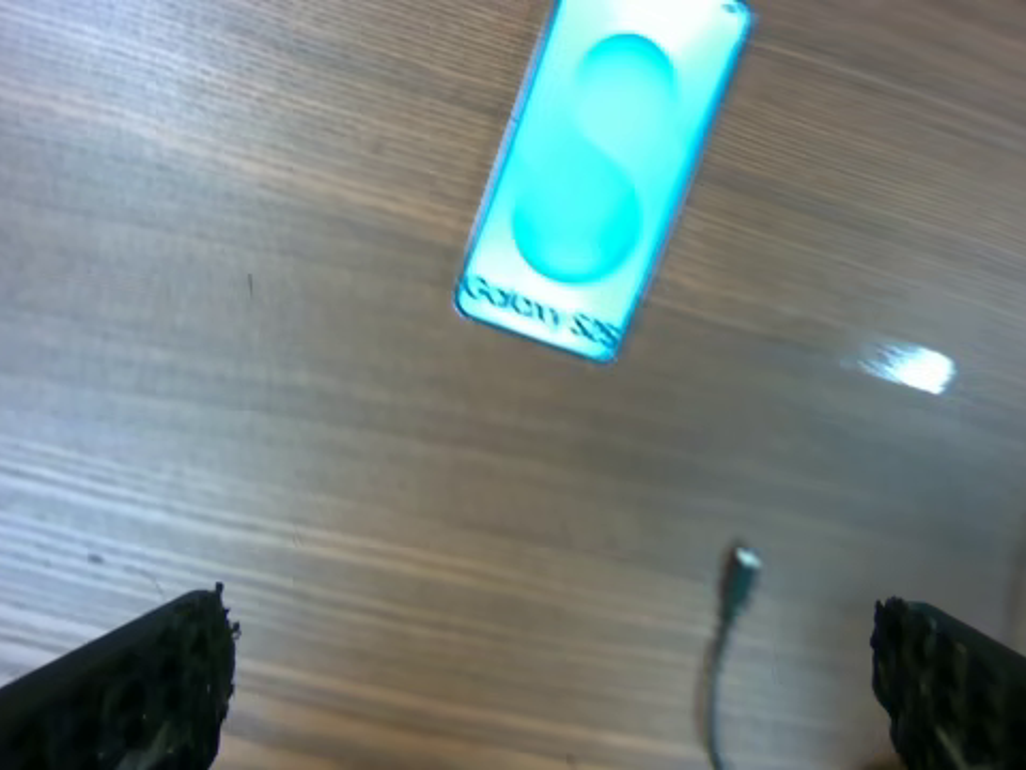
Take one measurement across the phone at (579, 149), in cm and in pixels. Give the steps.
Actual span: about 7.2 cm
Endpoints: (510, 123), (684, 190)
Apparent span = sqrt((684 - 510)^2 + (190 - 123)^2) = 186 px
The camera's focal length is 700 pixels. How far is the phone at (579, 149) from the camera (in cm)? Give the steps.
Depth = focal length * actual span / apparent span = 700 * 7.2 / 186 = 27.1 cm
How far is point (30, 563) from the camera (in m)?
0.289
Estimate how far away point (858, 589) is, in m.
0.348
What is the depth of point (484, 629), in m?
0.327
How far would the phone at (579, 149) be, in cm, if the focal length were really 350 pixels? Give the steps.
Depth = focal length * actual span / apparent span = 350 * 7.2 / 186 = 13.5 cm
